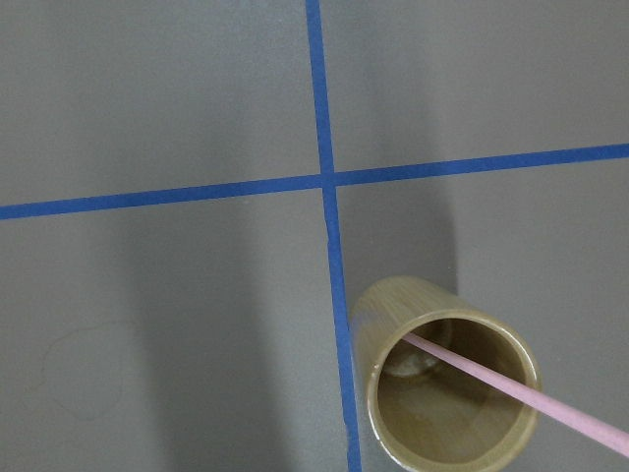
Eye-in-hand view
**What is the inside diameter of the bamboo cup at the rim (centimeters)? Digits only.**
7.5

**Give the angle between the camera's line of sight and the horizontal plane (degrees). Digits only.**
86

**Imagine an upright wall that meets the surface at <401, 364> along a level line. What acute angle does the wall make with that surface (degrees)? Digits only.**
85

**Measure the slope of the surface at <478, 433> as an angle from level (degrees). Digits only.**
90

